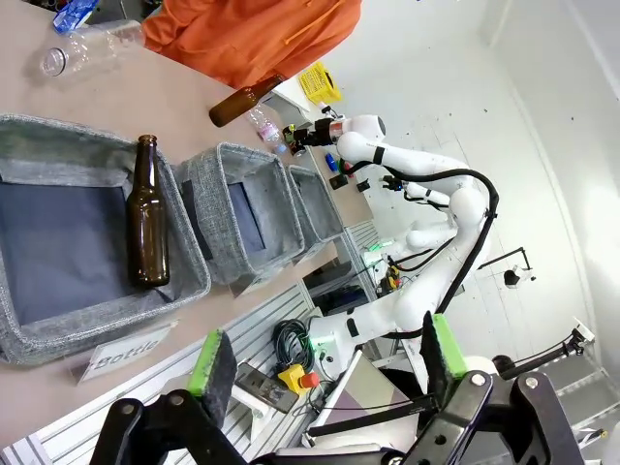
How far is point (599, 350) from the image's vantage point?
9.728ft

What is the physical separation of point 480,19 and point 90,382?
11.860ft

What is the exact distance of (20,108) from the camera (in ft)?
1.042

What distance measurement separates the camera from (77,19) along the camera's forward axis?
39.3 centimetres

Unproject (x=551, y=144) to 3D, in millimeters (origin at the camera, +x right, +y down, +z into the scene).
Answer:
(2261, -878, 2672)

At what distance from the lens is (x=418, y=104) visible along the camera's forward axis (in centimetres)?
331.1

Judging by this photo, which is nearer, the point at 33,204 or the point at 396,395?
the point at 33,204

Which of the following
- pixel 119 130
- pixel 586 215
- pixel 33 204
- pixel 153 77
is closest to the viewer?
pixel 33 204

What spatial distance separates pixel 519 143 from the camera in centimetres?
301.6

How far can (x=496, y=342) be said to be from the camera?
134.68 inches

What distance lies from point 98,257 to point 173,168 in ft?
0.760

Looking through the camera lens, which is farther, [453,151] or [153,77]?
[453,151]

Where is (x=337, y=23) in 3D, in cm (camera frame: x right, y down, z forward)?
(7.6, -60.6, 86.4)

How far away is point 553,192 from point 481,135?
963mm

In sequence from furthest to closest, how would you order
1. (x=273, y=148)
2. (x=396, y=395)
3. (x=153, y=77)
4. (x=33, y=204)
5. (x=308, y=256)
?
(x=396, y=395) → (x=273, y=148) → (x=308, y=256) → (x=153, y=77) → (x=33, y=204)

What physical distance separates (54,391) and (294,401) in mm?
516

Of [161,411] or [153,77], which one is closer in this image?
[161,411]

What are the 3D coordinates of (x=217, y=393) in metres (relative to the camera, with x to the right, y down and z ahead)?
(-0.032, 0.054, 0.110)

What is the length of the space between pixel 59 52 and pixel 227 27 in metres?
0.570

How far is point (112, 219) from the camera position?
0.421 m

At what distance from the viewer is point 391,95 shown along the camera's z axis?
3.387m

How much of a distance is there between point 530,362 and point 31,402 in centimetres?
73.6

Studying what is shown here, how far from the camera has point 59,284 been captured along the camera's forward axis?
0.317 meters
